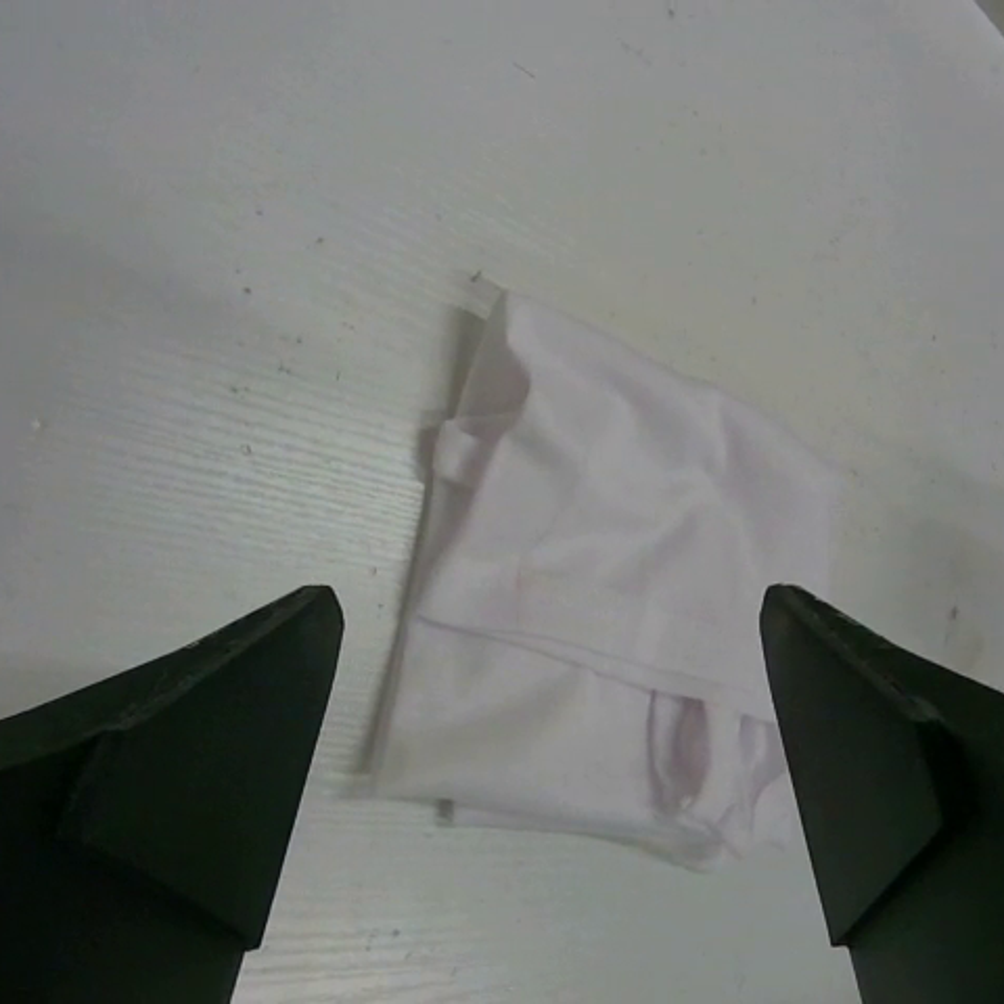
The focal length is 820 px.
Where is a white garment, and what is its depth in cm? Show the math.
Position in the image: (618, 513)
Endpoints: (581, 831), (670, 374)
Span in pixels = sqrt((670 - 581)**2 + (831 - 374)**2) = 466 px
Actual span ~ 16.6 cm
Depth = focal length * actual span / span in pixels = 820 * 16.6 / 466 = 29.2 cm
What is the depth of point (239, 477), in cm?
22.5
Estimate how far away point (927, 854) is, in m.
0.081
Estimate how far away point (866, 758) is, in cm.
9.8
